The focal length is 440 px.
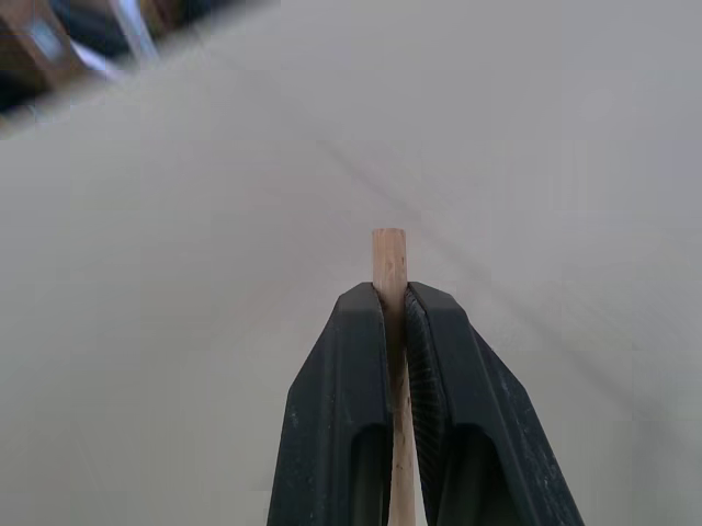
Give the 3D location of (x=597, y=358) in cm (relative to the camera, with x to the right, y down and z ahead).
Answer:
(9.9, 3.7, 17.1)

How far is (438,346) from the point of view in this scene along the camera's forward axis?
6.9cm

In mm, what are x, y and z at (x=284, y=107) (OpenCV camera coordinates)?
(-35, -87, 235)

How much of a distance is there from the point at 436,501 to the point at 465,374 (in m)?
0.021

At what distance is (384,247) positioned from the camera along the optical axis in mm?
97

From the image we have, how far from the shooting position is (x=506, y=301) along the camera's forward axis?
0.184 m

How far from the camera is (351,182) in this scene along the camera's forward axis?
213 mm

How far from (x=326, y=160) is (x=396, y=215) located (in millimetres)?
47

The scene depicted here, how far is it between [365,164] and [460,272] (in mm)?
73

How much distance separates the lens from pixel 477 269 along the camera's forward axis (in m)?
0.191

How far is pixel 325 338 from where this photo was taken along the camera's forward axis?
74mm

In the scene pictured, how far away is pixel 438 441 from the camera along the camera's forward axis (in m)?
0.061

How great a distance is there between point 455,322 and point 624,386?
13.2 cm

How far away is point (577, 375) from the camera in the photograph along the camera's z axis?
0.552 ft

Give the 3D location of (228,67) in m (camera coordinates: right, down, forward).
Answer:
(-0.070, -0.116, 0.249)

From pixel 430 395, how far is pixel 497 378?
0.011m

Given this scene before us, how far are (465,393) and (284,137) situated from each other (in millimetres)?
192

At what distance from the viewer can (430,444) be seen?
0.215 feet
